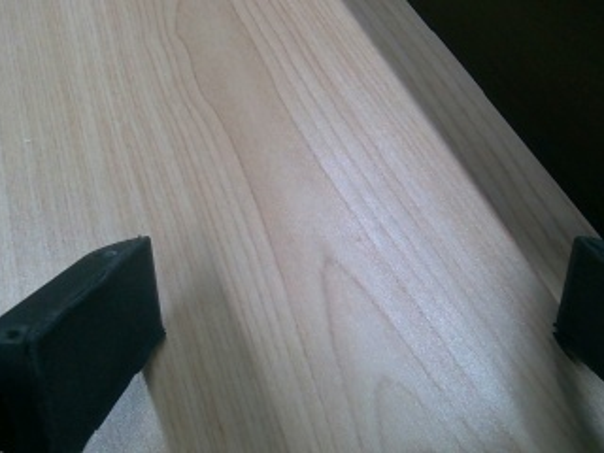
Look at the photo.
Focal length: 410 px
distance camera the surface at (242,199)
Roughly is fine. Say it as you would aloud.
eleven centimetres
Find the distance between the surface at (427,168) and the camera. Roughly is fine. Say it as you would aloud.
eleven centimetres
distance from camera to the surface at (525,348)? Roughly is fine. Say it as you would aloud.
nine centimetres
